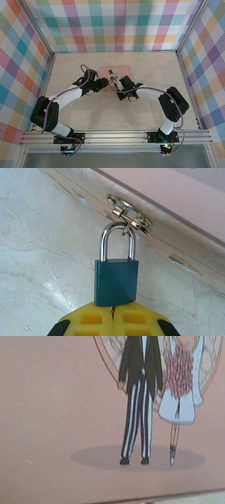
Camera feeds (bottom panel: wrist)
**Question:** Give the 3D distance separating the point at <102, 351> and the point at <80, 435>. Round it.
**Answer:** It comes to 3 cm.

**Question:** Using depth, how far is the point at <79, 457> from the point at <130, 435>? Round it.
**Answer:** Just about 3 cm.

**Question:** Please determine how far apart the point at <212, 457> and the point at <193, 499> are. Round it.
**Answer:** About 18 cm, straight-line.

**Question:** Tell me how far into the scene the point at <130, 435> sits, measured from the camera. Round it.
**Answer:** Close to 13 cm.

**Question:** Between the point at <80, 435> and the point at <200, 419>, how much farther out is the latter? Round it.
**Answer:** 7 cm.

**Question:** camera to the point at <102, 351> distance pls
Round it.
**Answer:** 12 cm or so.

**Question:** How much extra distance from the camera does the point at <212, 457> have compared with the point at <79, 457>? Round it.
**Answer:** Around 8 cm, I think.

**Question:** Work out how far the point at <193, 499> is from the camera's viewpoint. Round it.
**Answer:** I'd say 36 cm.

